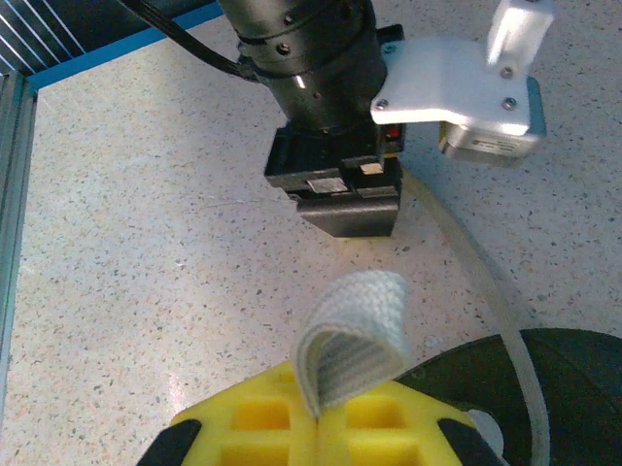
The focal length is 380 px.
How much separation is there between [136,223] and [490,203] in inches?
10.98

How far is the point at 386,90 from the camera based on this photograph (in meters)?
0.180

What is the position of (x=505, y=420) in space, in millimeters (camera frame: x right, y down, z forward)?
(85, 81, 165)

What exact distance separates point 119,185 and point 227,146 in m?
0.107

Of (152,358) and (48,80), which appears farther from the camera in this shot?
(48,80)

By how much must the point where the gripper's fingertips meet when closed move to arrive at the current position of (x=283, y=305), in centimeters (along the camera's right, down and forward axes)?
(-2.1, 1.2, 16.4)

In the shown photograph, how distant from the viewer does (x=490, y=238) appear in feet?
0.825

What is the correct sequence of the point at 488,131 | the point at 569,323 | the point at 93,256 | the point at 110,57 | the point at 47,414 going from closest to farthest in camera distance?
the point at 488,131
the point at 569,323
the point at 47,414
the point at 93,256
the point at 110,57

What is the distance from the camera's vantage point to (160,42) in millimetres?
466

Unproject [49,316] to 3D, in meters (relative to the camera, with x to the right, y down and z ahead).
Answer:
(-0.203, 0.062, 0.290)

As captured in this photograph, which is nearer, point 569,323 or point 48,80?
point 569,323

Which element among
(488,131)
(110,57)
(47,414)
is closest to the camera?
(488,131)

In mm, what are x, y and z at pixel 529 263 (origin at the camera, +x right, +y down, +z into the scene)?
(137, 17, 238)

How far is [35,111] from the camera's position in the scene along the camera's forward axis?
0.446 metres

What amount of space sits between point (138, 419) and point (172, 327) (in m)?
0.060

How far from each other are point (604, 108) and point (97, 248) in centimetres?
41.6

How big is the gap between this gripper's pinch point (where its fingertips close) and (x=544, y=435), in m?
0.126

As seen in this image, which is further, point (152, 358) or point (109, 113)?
point (109, 113)

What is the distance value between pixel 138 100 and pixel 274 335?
0.316 metres

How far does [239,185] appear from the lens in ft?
1.047

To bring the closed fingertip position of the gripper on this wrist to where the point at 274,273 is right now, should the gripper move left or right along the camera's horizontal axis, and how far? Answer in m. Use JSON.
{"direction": "left", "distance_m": 0.028}

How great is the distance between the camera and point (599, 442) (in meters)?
0.153

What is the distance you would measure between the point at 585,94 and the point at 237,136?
29.0 centimetres

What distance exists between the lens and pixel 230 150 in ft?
1.125

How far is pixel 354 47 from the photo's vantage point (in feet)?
0.520

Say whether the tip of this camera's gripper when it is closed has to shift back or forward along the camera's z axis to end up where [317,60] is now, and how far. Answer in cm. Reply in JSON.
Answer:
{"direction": "forward", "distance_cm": 6.4}

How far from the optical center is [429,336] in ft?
0.747
